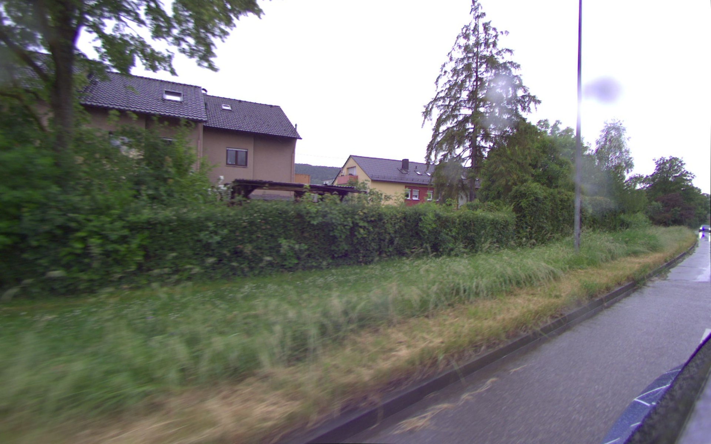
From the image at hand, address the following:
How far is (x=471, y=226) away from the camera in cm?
1258

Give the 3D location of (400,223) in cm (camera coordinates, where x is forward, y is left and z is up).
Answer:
(1033, -139, -16)

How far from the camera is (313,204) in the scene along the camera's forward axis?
10.2 meters

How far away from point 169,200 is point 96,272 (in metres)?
1.82

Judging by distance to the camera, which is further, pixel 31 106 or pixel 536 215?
pixel 536 215

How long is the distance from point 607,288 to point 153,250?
340 inches

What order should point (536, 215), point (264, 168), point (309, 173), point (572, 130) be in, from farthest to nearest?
1. point (572, 130)
2. point (309, 173)
3. point (264, 168)
4. point (536, 215)

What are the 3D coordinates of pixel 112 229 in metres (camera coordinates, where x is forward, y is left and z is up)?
(5.84, 3.79, -0.18)

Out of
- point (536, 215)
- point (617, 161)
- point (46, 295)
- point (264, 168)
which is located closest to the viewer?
point (46, 295)

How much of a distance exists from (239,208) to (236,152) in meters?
16.8

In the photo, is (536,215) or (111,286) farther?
(536,215)

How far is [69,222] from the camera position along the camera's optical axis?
5406mm

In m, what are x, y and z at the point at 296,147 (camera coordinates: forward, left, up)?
(25.67, 3.80, 4.77)

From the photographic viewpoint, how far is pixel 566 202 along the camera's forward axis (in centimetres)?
1944

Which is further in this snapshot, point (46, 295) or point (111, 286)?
point (111, 286)

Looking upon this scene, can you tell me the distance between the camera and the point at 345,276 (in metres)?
8.36

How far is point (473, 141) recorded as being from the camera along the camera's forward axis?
22631 mm

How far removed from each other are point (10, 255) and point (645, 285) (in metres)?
12.3

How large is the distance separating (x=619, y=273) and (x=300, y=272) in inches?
286

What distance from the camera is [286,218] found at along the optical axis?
8.07 metres

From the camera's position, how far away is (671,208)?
6964 cm

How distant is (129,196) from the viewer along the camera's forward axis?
655cm

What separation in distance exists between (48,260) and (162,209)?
185cm
